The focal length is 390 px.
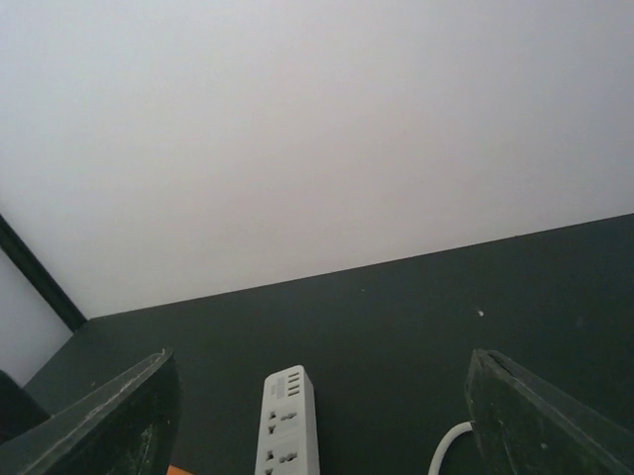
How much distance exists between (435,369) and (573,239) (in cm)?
27.2

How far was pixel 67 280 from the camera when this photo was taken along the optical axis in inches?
32.90

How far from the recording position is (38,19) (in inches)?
21.59

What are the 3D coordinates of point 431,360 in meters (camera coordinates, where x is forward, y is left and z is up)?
(0.426, -0.131, -0.135)

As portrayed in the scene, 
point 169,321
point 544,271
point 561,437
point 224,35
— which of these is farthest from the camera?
point 169,321

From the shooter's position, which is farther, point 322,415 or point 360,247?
point 360,247

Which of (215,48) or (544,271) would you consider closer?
(544,271)

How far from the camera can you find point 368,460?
1.165 ft

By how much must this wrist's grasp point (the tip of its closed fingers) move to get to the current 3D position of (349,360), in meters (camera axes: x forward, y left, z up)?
(0.375, -0.041, -0.115)

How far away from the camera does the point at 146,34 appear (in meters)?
0.53

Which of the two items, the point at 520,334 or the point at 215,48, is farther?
the point at 215,48

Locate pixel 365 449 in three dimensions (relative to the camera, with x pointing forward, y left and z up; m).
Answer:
(0.365, -0.049, -0.200)

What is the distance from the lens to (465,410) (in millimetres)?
363

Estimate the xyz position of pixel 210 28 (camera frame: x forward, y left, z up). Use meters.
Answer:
(0.511, 0.136, 0.280)

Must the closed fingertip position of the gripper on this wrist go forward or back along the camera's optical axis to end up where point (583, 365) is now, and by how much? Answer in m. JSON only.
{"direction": "forward", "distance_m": 0.262}

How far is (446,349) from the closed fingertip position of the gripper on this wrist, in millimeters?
377

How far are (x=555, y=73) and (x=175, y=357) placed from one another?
656 mm

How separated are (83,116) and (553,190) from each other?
721mm

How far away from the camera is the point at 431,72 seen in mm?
490

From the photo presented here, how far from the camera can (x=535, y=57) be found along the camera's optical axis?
1.510 ft

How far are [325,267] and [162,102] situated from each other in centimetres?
37.1

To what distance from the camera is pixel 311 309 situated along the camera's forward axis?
589 mm

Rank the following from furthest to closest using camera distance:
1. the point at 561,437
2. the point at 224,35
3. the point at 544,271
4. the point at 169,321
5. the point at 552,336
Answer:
1. the point at 169,321
2. the point at 224,35
3. the point at 544,271
4. the point at 552,336
5. the point at 561,437

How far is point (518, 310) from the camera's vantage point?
44.1 centimetres

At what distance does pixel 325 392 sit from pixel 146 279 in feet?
1.65

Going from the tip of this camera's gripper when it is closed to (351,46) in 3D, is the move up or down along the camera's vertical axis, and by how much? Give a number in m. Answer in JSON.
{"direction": "up", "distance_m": 0.279}

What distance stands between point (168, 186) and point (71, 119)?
0.18 meters
